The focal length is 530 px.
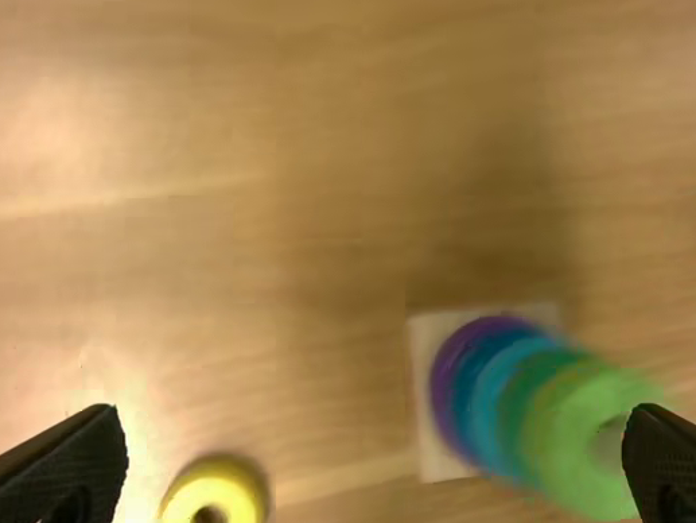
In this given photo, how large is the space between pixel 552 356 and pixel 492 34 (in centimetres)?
19.1

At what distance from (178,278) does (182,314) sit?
1.8cm

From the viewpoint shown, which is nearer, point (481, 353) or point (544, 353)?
point (544, 353)

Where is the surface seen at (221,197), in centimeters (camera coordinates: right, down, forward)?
(-6.4, -3.3, 27.1)

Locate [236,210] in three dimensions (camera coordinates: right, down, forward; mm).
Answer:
(-57, -26, 272)

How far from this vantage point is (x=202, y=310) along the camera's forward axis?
0.267 metres

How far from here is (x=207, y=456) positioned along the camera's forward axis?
0.863 ft

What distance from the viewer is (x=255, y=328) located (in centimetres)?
27.0

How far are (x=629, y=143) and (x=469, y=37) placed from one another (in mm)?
114

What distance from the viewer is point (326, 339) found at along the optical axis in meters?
0.275

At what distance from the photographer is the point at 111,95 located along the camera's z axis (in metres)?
0.266

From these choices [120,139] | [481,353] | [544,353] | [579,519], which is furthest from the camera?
[579,519]

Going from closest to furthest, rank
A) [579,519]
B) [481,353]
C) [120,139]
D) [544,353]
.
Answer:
[544,353] → [481,353] → [120,139] → [579,519]

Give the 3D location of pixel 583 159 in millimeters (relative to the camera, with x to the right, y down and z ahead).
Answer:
(137, -59, 300)

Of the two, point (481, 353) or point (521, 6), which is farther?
point (521, 6)

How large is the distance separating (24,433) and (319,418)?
0.140 metres

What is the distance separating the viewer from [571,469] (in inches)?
6.68

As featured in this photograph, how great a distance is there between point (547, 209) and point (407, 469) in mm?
163

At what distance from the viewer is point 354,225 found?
28.0 cm

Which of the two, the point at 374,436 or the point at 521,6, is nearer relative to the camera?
the point at 374,436

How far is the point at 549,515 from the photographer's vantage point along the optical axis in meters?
0.286

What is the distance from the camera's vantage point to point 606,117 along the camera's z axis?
0.995 ft

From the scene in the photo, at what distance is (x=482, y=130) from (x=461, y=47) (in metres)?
0.048
